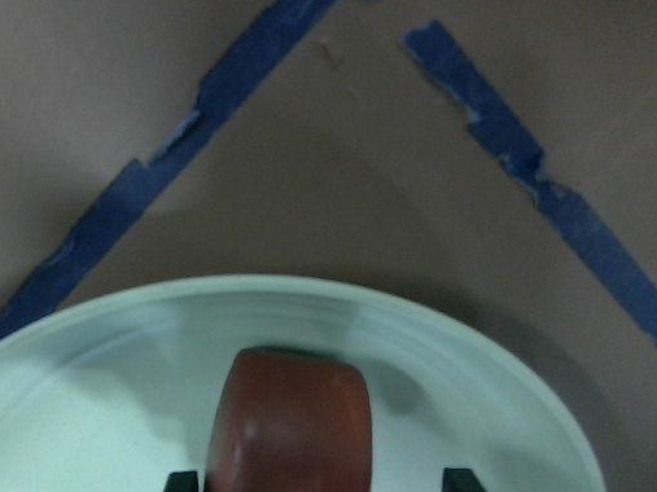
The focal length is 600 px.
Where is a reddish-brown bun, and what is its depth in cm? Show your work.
Location: (289, 479)
Opposite edges: (206, 467), (370, 477)
Size in pixels = √((370 - 206)² + (477 - 467)²) = 164 px
Real size ≈ 3.8 cm
Depth = focal length × real size / size in pixels = 600 × 3.8 / 164 = 13.9 cm
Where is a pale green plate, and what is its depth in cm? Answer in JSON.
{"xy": [48, 453], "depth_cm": 16.5}
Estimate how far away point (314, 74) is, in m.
0.135
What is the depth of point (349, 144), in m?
0.142
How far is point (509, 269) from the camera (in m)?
0.158
